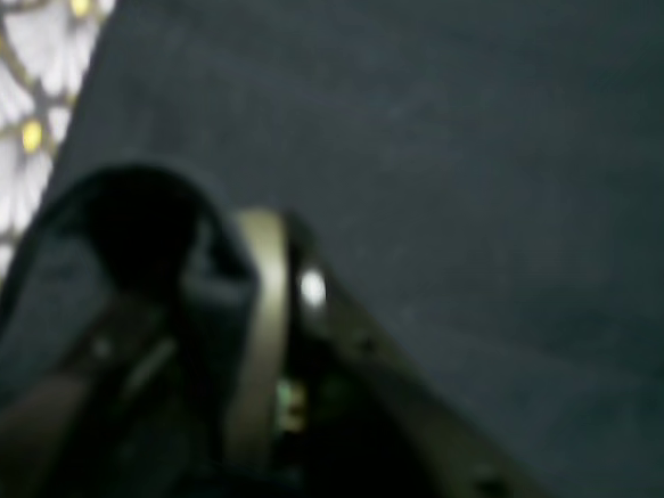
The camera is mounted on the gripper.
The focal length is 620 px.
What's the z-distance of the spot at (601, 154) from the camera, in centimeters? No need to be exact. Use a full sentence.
Looking through the camera, the spot at (601, 154) is about 20 cm away.
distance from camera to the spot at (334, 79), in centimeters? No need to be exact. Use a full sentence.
The range from the camera to the spot at (334, 79) is 18 cm.
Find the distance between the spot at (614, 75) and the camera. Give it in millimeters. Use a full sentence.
Relative to the camera, the spot at (614, 75) sits at a depth of 206 mm.
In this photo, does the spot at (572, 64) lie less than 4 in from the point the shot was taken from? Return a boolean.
false
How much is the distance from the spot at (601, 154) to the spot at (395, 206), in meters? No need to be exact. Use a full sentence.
Measured in 3D, the distance from the spot at (601, 154) to the spot at (395, 206) is 0.07 m.
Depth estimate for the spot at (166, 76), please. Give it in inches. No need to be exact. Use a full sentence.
In camera coordinates, the spot at (166, 76) has a depth of 7 in.
